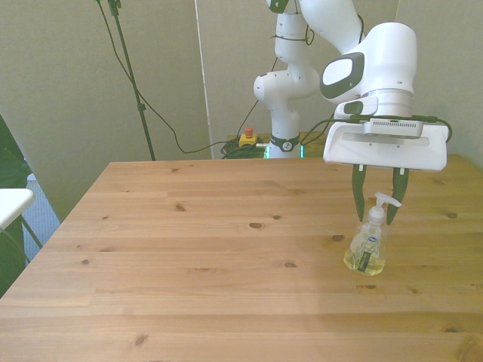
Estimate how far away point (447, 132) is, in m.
0.498
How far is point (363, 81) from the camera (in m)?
0.528
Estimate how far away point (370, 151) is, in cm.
51.1
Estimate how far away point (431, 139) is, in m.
0.492
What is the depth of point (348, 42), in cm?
68.4
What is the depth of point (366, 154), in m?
0.513
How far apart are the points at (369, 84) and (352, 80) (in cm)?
3.2
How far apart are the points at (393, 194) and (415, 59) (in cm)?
22.7
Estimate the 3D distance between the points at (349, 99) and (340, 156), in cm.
13.4
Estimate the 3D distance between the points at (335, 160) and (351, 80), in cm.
14.8
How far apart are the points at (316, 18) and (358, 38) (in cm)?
10.5
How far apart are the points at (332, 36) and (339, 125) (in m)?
0.296
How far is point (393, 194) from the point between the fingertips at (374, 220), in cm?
5.5
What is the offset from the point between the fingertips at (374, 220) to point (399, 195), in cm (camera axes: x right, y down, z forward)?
3.5, -4.4, -1.7
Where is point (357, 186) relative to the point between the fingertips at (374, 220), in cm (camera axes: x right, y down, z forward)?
-3.0, -5.9, 0.1
